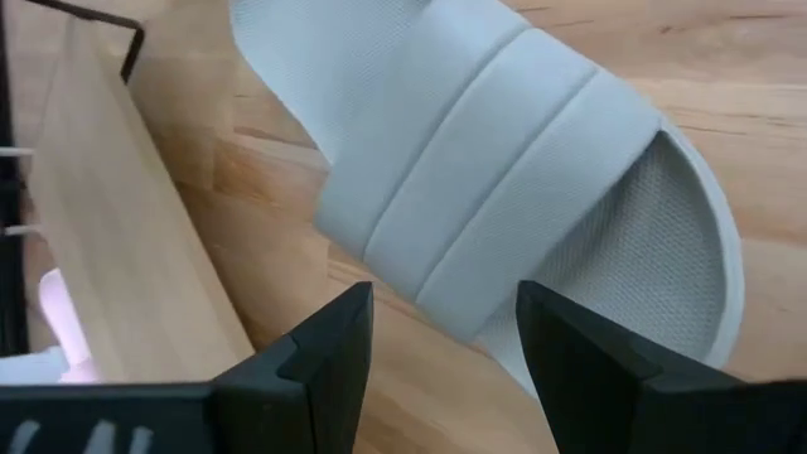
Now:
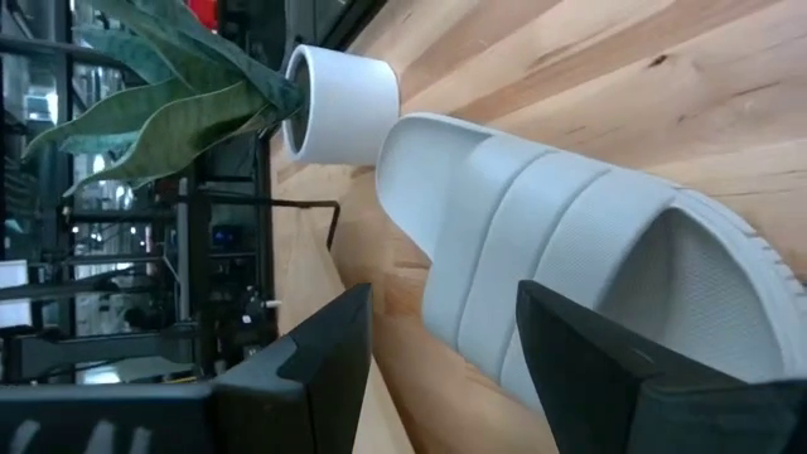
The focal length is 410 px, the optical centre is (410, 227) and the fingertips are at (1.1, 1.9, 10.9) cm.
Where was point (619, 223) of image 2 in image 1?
[616, 142]
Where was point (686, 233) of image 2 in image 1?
[655, 162]
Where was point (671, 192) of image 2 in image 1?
[657, 113]
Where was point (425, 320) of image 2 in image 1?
[318, 222]
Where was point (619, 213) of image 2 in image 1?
[615, 131]
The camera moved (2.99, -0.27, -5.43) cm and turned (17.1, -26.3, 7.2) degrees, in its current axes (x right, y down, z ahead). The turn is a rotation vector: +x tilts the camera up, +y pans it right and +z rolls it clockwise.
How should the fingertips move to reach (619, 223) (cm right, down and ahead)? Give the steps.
Match in image 1: (616, 142)
Lens distortion: small
With the camera's turn undone = (616, 142) rotated by (-17.1, 26.3, -7.2) degrees = (924, 207)
Parallax in x = 924 - 619 = 305 px
Pixels from centre = 924 - 410 = 514 px
Depth = (focal length * move right - pixels from centre * move ahead) / parallax = (410 * 2.99 - 514 * (-5.43)) / 305 = (1225.9 - (-2791.02)) / 305 = 4016.92 / 305 = 13.2 cm
Right of the camera = (x - centre x) * depth / focal length = (619 - 410) * 13.2 / 410 = 6.7 cm
Down from the camera = (y - centre y) * depth / focal length = (223 - 227) * 13.2 / 410 = -0.1 cm
Offset = (right, down, depth) - fingertips = (6.7, -0.1, 13.2) - (1.1, 1.9, 10.9) = (5.6, -2.0, 2.3) cm
Would the fingertips close on that exact spot? no
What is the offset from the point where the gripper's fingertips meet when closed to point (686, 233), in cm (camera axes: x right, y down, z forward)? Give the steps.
Match in image 1: (655, 162)
Lens distortion: small
With the camera's turn undone = (655, 162) rotated by (-17.1, 26.3, -7.2) degrees = (1022, 223)
Parallax in x = 1022 - 686 = 336 px
Pixels from centre = 1022 - 410 = 612 px
Depth = (focal length * move right - pixels from centre * move ahead) / parallax = (410 * 2.99 - 612 * (-5.43)) / 336 = (1225.9 - (-3323.16)) / 336 = 4549.06 / 336 = 13.5 cm
Right of the camera = (x - centre x) * depth / focal length = (686 - 410) * 13.5 / 410 = 9.1 cm
Down from the camera = (y - centre y) * depth / focal length = (233 - 227) * 13.5 / 410 = 0.2 cm
Offset = (right, down, depth) - fingertips = (9.1, 0.2, 13.5) - (1.1, 1.9, 10.9) = (8.0, -1.7, 2.6) cm
Would the fingertips close on that exact spot? no
